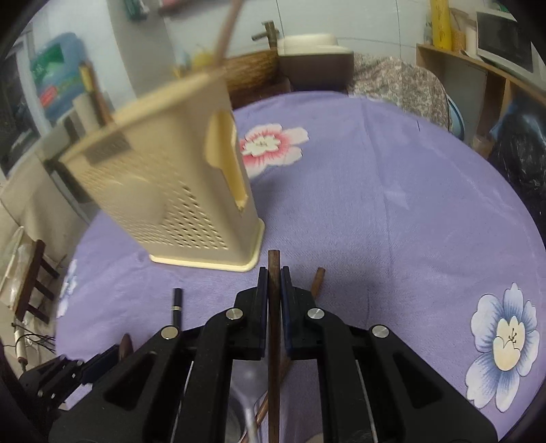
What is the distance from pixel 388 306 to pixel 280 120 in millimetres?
360

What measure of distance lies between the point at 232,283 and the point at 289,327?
0.114 metres

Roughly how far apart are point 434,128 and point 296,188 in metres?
0.322

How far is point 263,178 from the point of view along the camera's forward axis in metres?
0.268

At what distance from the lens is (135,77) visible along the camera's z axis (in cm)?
57.5

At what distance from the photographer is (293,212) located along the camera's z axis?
0.220 m

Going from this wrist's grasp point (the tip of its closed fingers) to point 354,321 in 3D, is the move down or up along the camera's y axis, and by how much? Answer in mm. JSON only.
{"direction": "down", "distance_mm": 41}

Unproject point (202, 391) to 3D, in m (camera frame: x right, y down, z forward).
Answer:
(-0.019, 0.047, 0.040)

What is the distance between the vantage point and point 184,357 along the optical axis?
0.061m

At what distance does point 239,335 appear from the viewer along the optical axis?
7.0 centimetres

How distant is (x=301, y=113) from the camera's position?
37.7 cm

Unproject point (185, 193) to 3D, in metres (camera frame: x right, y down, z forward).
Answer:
(-0.051, -0.015, 0.113)

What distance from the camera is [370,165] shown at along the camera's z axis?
24.8cm

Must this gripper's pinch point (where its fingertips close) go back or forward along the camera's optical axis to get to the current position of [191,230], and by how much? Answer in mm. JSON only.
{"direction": "forward", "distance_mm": 19}

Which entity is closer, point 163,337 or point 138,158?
point 163,337

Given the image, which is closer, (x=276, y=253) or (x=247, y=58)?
(x=276, y=253)

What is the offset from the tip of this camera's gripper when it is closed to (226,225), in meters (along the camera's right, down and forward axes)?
(-0.033, -0.033, 0.011)

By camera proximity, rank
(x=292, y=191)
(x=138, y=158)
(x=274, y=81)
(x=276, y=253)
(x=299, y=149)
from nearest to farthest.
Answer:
(x=138, y=158) → (x=276, y=253) → (x=292, y=191) → (x=299, y=149) → (x=274, y=81)

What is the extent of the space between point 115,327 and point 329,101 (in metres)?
0.532

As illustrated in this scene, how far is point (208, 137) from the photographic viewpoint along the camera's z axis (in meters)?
0.100

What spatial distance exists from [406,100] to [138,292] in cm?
77.2

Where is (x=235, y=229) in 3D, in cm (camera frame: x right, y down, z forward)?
(-2.7, 0.7, 15.0)

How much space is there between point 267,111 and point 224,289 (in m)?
0.364

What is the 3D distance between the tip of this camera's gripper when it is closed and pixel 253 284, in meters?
0.054

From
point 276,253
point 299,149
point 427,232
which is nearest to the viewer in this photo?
point 276,253

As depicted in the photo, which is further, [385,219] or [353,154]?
[353,154]

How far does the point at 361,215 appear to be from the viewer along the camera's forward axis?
0.660 feet
